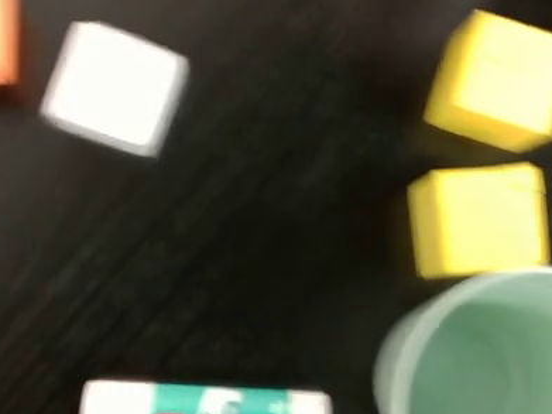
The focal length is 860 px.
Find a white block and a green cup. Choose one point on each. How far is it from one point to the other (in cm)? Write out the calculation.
White block: at (117, 82), depth ≈ 29.4 cm
Green cup: at (477, 365), depth ≈ 32.0 cm
Offset in the image plane ≈ 16.2 cm
Depth offset = 32.0 − 29.4 = 2.6 cm
Total distance = √(offset in the image plane² + depth offset²) = √(16.2² + 2.6²) = 16.4 cm
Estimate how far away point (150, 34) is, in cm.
32.4
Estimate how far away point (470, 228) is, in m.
0.296
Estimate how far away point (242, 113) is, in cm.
32.5
